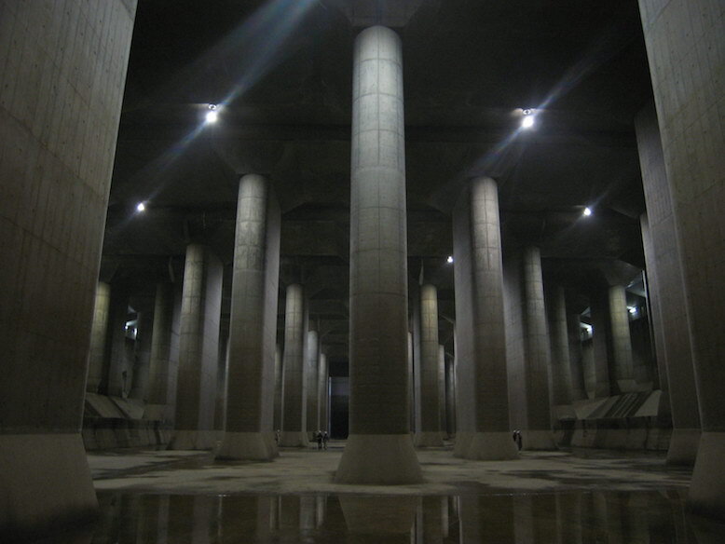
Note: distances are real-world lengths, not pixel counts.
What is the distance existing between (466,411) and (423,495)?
15.2 metres

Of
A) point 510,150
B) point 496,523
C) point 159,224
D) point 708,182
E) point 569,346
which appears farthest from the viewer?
point 569,346

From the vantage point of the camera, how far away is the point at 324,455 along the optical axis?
88.9 ft

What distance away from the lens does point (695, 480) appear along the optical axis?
7.73 m

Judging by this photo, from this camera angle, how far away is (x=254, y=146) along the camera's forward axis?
22656mm

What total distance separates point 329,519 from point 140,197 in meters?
24.6

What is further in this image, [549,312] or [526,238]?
[549,312]

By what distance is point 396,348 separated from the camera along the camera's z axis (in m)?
13.1

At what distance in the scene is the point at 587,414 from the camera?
40.6 metres

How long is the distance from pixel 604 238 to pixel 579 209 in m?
4.74

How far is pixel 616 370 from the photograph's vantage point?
4122 centimetres

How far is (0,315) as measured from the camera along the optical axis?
588 cm

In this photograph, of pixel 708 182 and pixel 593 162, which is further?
pixel 593 162

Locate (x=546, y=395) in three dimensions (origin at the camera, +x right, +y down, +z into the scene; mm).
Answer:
(10388, 6969, 31016)

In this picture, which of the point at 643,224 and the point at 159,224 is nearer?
the point at 643,224

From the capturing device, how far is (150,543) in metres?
5.61

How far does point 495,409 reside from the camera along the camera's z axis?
2236cm

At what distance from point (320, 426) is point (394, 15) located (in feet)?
171

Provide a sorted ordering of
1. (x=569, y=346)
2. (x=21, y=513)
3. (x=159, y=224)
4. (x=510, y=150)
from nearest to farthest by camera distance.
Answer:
1. (x=21, y=513)
2. (x=510, y=150)
3. (x=159, y=224)
4. (x=569, y=346)

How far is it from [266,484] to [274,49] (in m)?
13.4

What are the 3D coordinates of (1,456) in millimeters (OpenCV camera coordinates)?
(-3766, 1929, 5730)

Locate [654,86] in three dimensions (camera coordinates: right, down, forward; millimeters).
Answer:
(5204, -3312, 9789)

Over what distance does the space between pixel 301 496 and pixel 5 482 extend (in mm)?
4967
